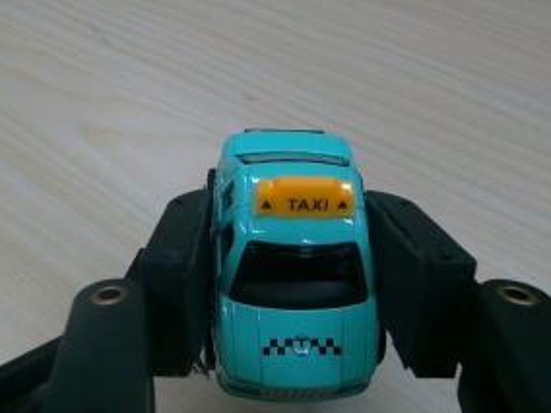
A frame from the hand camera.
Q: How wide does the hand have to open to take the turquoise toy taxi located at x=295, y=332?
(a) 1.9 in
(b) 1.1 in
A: b
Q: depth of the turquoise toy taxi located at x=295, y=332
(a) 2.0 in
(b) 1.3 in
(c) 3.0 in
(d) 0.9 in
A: c
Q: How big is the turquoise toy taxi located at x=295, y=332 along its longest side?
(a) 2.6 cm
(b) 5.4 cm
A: b
